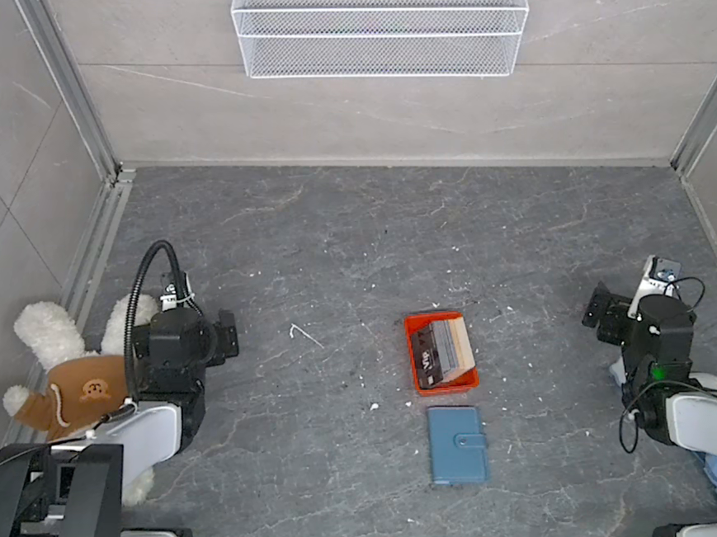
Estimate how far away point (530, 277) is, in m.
1.06
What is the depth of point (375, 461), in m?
0.86
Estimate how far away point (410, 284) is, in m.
1.06
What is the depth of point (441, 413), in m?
0.90
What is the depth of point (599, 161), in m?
1.27
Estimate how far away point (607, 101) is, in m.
1.16
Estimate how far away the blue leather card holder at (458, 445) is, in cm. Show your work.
Actual size ~ 11.4 cm
Edge pixels: (458, 404), (458, 486)
Size in pixels = 486 - 404 = 82 px
Focal length ~ 600 px
Distance = focal length * actual size / size in pixels = 600 * 11.4 / 82 = 83.4 cm
